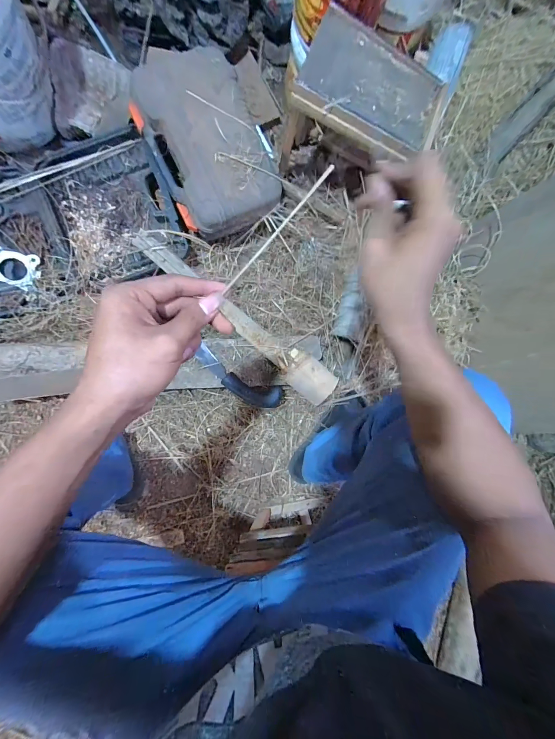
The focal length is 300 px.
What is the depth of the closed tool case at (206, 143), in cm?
67.4
